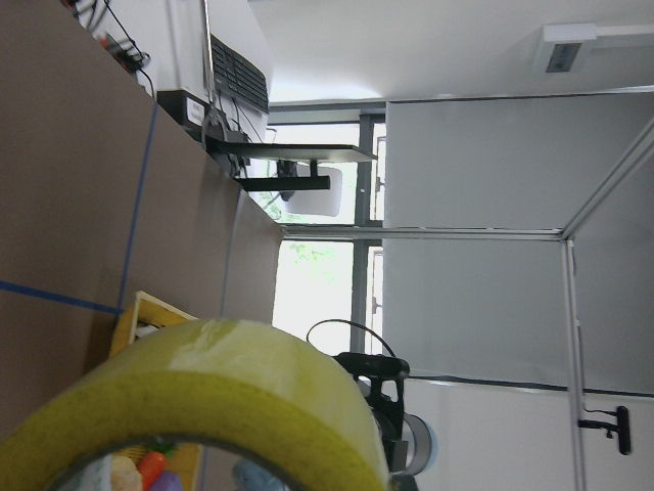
farther-by the surface at (x=272, y=240) vs the surface at (x=354, y=417) (centimeters):
143
the surface at (x=349, y=387) range from camera (centimeters):
14
the surface at (x=330, y=387) camera range (centimeters):
13
closer one (the surface at (x=49, y=171), the surface at (x=189, y=43)):
surface at (x=49, y=171)
camera range to the surface at (x=101, y=138) (centimeters):
76
